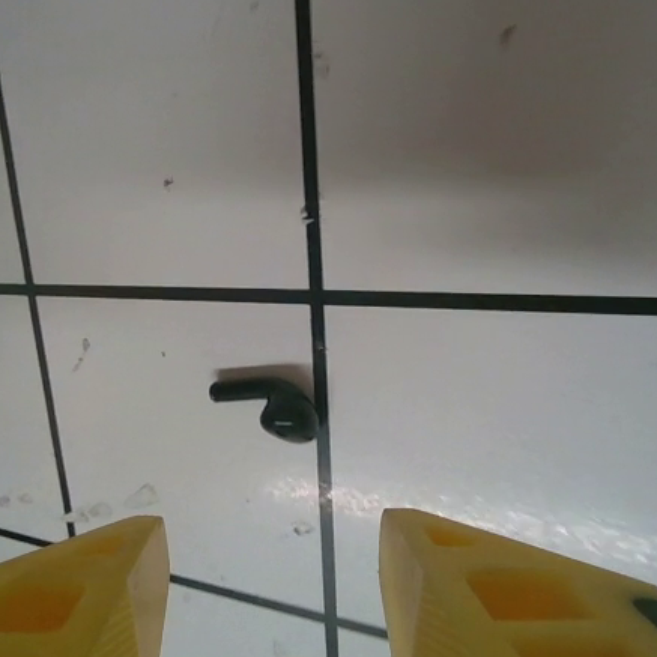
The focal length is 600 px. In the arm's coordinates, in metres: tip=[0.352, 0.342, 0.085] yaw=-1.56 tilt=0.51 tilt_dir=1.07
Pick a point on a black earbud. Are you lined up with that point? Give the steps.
Black earbud: at (290, 417)
Going straight down, the gripper lands at: (385, 402)
Error right in the picture ≈ -0.023 m
Error up in the picture ≈ -0.005 m
Picture right, in the arm's axes = (cos(yaw), sin(yaw)) = (cos(-1.56), sin(-1.56)) = (0.011, -1.000)
Picture up, in the arm's axes = (-sin(yaw), cos(yaw)) = (1.000, 0.011)
Move = error right × picture right + error up × picture up = -0.023 × (0.011, -1.000) + (-0.005) × (1.000, 0.011) = (-0.005, 0.023) m
Target = tip + move = (0.352, 0.342) + (-0.005, 0.023) = (0.347, 0.365) m
Length of the move = √((-0.005)² + 0.023²) = 0.024 m
Lined up (within 0.02 m)? 0.024 ≥ 0.02, so no
